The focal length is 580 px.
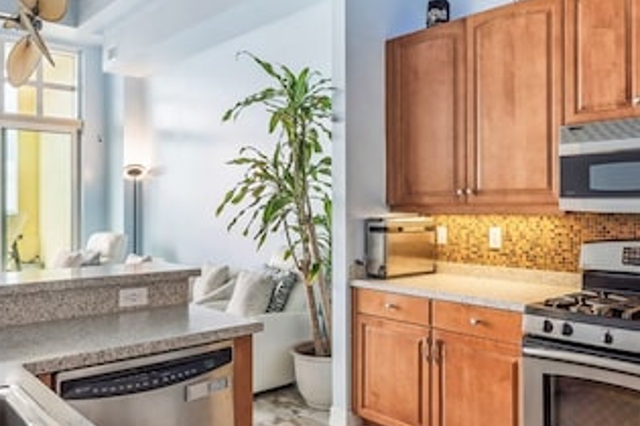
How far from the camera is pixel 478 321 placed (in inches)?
107

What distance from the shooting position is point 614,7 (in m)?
2.47

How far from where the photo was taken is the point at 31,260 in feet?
23.7

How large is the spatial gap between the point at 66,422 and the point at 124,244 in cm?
564

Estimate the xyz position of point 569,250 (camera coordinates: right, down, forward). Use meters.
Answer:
(1.31, 0.20, 2.96)

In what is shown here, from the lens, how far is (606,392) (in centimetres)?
219

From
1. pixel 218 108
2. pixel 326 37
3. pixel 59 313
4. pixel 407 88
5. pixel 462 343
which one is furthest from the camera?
pixel 218 108

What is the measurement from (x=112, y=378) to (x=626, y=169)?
83.8 inches

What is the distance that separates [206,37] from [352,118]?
9.28 feet

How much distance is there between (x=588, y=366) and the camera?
2.21 meters

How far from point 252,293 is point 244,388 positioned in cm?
205

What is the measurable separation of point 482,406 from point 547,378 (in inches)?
17.8

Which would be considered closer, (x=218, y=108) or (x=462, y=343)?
(x=462, y=343)

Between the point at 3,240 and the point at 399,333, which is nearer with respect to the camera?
the point at 399,333

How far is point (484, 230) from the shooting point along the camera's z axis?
339cm

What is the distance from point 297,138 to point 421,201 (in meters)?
0.89

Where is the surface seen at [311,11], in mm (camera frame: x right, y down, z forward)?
(-50, -1643, 4721)

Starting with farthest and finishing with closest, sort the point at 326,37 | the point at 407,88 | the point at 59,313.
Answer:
1. the point at 326,37
2. the point at 407,88
3. the point at 59,313

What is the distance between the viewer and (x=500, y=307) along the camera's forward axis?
2593 millimetres

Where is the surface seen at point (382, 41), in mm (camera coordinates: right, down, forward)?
(397, -1053, 3532)

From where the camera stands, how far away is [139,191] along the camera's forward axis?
288 inches

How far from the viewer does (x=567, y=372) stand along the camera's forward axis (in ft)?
7.47

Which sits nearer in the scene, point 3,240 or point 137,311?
point 137,311
